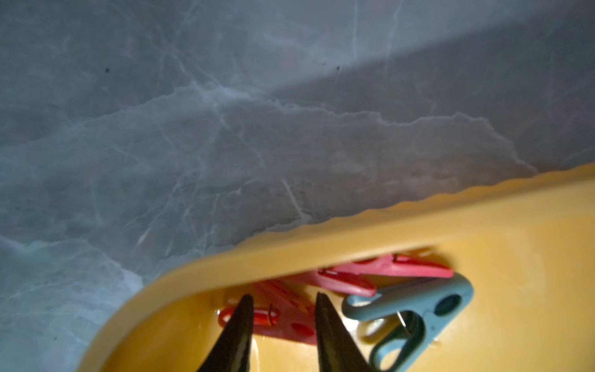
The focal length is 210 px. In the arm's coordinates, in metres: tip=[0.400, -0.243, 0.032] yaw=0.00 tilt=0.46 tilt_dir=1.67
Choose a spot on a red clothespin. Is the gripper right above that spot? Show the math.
Red clothespin: pixel (289, 319)
Where the gripper would land: (288, 304)
Error right in the picture ≈ 0.001 m
Error up in the picture ≈ -0.007 m
Picture right, in the arm's axes = (cos(yaw), sin(yaw)) = (cos(0.00), sin(0.00)) = (1.000, 0.000)
Picture up, in the arm's axes = (-sin(yaw), cos(yaw)) = (0.000, 1.000)
Move = error right · picture right + error up · picture up = 0.001 · (1.000, 0.000) + (-0.007) · (0.000, 1.000) = (0.001, -0.007) m
Target = tip + move = (0.400, -0.243) + (0.001, -0.007) = (0.401, -0.250) m
Distance to move = √(0.001² + (-0.007)²) = 0.007 m
Lined up (within 0.02 m)? 0.007 < 0.02, so yes
